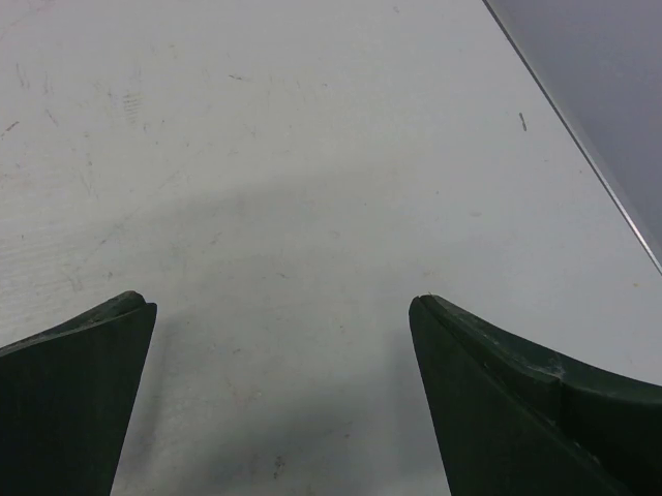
Query: Guess how far the surface at x=658, y=180 is from the lens.
Options: 40 cm | 57 cm | 80 cm | 29 cm
Result: 29 cm
Query: Next: the surface at x=511, y=91 or the surface at x=358, y=336, which is closer to the camera?
Options: the surface at x=511, y=91 | the surface at x=358, y=336
Result: the surface at x=358, y=336
Query: What's the length of the vector from the surface at x=85, y=424 to the surface at x=151, y=392?
Options: 12 cm | 23 cm | 7 cm
Result: 7 cm
Query: Does the surface at x=187, y=364 sit beyond the 10 cm mark from the camera?
Options: No | Yes
Result: Yes
Query: How far is the surface at x=85, y=424 from where the picture was taken?
Options: 10 cm | 17 cm
Result: 10 cm
Query: Which sits closer to the camera, the surface at x=151, y=392 or the surface at x=82, y=408, in this frame?
Options: the surface at x=82, y=408 | the surface at x=151, y=392
Result: the surface at x=82, y=408
Query: how far the surface at x=511, y=91 from the surface at x=82, y=408
Options: 17 cm | 28 cm
Result: 28 cm
